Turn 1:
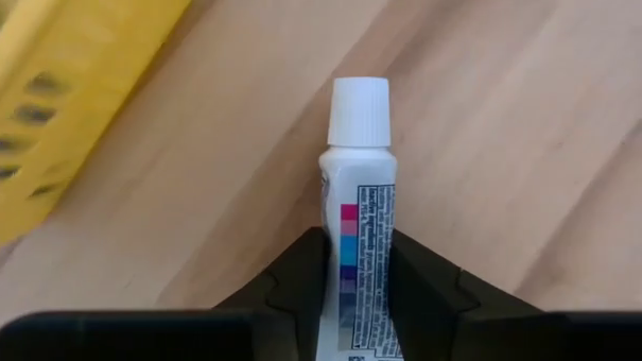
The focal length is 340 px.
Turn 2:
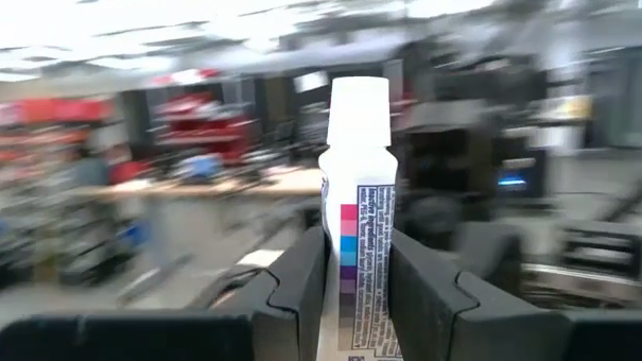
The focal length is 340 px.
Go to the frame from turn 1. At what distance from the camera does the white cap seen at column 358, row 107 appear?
Somewhere near 8.5 cm.

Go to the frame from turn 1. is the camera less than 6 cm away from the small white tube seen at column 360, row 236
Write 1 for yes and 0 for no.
0

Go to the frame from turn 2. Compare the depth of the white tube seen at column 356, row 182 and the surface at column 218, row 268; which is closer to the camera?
The white tube seen at column 356, row 182 is closest.

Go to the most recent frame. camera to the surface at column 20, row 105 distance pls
Looks like 250.9 cm.

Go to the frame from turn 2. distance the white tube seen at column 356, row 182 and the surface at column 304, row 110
~358.5 cm

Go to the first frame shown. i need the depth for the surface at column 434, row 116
11.0 cm or so.

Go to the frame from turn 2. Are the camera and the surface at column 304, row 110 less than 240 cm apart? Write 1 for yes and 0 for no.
0

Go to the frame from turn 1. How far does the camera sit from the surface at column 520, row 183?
Roughly 11.2 cm from the viewpoint.

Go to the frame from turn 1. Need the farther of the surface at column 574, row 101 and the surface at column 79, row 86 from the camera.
That would be the surface at column 574, row 101.

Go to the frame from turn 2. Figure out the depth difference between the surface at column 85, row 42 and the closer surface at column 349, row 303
Looks like 357.2 cm.

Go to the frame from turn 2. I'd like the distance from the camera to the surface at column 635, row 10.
Roughly 342.0 cm from the viewpoint.

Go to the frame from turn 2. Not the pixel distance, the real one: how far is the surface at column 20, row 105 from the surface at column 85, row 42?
About 151.4 cm, straight-line.

